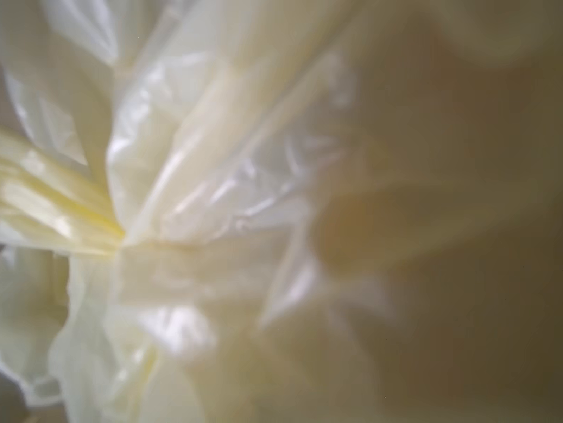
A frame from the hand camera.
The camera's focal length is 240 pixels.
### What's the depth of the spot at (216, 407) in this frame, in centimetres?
roughly 6.3 cm

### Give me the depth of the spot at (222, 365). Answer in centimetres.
roughly 11.8 cm

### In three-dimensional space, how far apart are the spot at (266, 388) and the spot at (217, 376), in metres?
roughly 0.028 m

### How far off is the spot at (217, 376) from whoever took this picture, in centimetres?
roughly 11.6 cm

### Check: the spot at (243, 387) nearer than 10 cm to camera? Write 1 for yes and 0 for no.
1

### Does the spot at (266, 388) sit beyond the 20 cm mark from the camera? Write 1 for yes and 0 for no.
0

